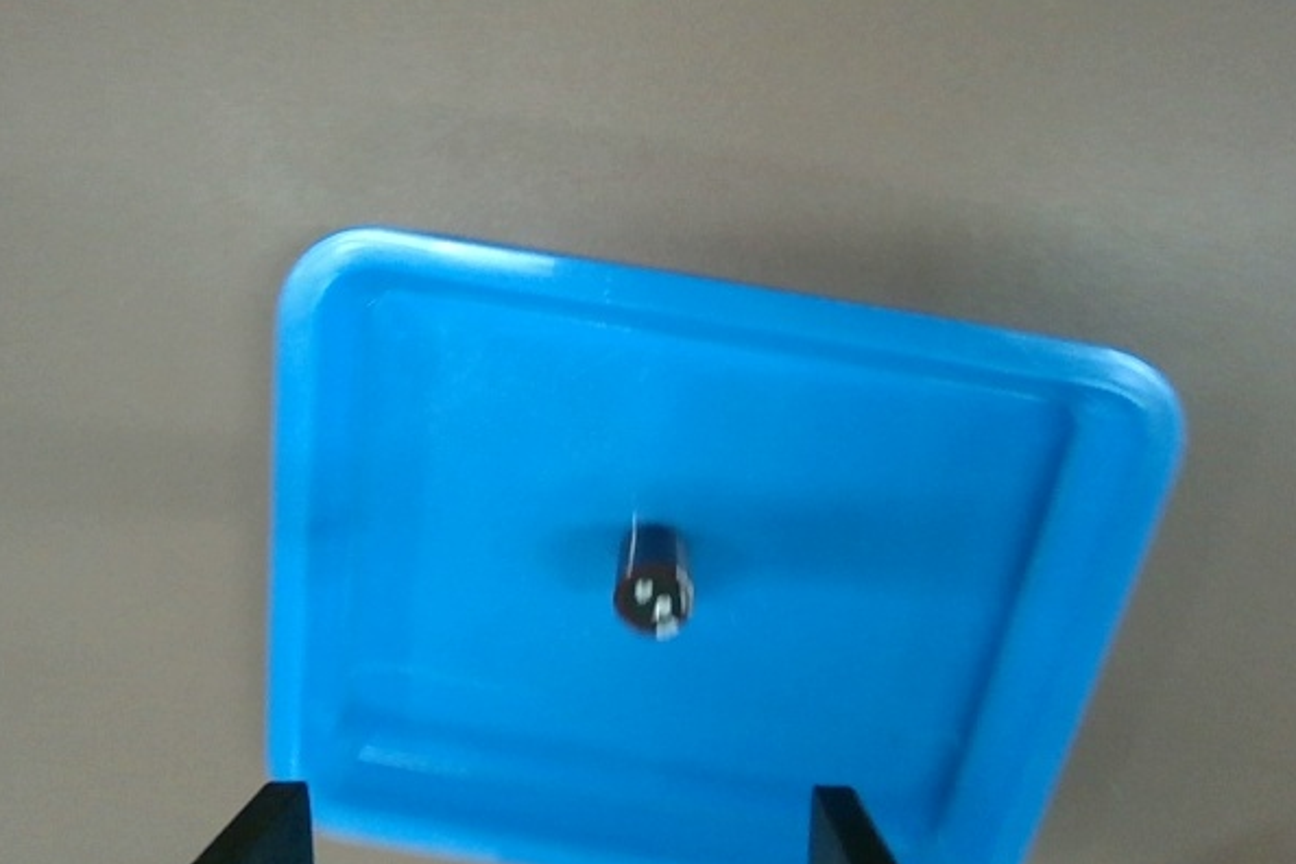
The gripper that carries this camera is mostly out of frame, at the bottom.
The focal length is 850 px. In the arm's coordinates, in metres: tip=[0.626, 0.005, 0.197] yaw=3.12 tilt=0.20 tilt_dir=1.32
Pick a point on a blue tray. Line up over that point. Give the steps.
Blue tray: at (915, 502)
Where the gripper would land: (609, 527)
Offset right in the image ≈ 0.127 m
Offset up in the image ≈ 0.010 m
Image right, in the arm's axes = (cos(yaw), sin(yaw)) = (cos(3.12), sin(3.12)) = (-1.000, 0.022)
Image up, in the arm's axes = (-sin(yaw), cos(yaw)) = (-0.022, -1.000)
Move = offset right × image right + offset up × image up = 0.127 × (-1.000, 0.022) + 0.010 × (-0.022, -1.000) = (-0.127, -0.007) m
Goal = tip + move = (0.626, 0.005) + (-0.127, -0.007) = (0.499, -0.002) m
Distance to move = √((-0.127)² + (-0.007)²) = 0.127 m
Lined up before the move (within 0.02 m)? 0.127 ≥ 0.02, so no
